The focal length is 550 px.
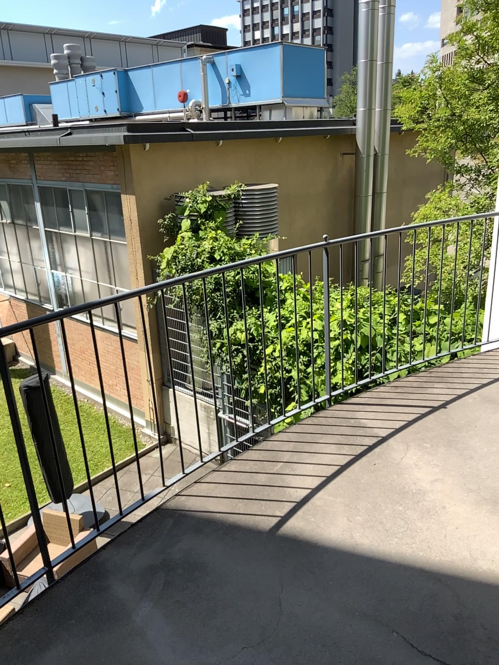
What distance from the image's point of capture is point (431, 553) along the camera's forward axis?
7.19 ft

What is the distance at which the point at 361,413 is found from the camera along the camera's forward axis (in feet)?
10.8

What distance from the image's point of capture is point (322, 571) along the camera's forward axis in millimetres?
2125

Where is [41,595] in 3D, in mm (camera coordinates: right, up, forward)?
(-771, -1005, 2064)

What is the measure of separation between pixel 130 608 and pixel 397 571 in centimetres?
100

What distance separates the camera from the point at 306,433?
3107 mm

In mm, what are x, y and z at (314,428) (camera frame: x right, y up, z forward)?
(376, -589, 3152)

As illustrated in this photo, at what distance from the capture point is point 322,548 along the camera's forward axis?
7.37ft

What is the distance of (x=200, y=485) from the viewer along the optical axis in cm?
268

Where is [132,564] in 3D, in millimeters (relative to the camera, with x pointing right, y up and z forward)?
(-460, -947, 2199)

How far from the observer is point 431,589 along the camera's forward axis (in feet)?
6.63

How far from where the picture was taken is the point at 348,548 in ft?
7.35

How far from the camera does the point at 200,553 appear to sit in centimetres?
224

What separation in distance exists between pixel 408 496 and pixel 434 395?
111cm

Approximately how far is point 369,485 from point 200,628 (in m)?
1.07
